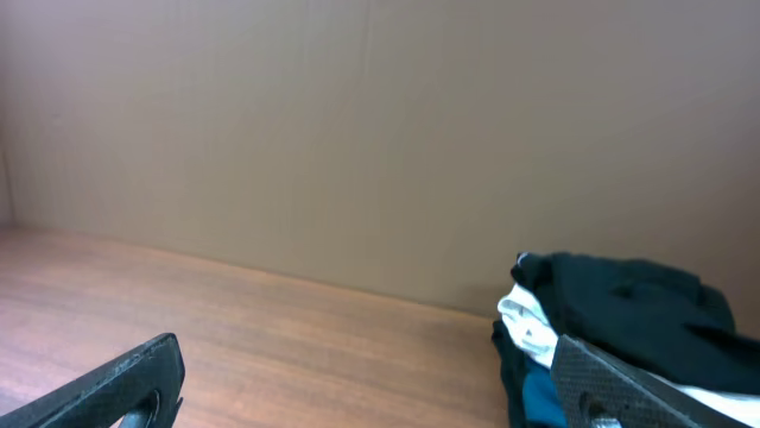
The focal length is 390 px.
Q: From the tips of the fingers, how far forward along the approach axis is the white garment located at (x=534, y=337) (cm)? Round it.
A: 24cm
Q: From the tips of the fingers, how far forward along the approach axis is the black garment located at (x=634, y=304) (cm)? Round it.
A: 22cm
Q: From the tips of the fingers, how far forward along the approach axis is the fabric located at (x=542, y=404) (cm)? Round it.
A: 18cm
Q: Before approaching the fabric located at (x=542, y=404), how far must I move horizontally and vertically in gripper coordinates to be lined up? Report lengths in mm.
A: Right by 156mm, down by 245mm
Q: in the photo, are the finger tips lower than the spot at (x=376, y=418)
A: No
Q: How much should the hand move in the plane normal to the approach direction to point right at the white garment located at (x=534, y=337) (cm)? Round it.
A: Right by 17cm, down by 22cm
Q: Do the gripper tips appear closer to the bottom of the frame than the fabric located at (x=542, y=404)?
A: No
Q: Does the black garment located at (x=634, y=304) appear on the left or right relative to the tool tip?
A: Right
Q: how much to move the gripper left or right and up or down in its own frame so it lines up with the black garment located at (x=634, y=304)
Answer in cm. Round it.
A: Right by 24cm, down by 16cm
